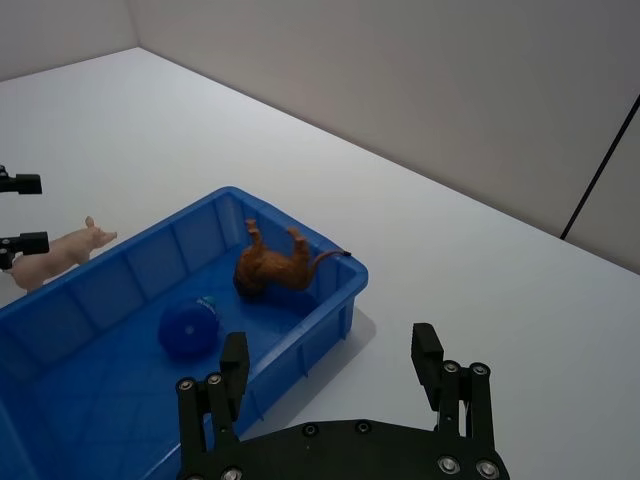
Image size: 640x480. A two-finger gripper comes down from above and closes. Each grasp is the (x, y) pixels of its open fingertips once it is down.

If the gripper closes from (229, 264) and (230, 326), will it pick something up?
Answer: No

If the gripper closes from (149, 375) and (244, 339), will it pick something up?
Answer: No

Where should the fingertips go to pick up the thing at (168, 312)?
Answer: [[144, 352], [235, 317]]

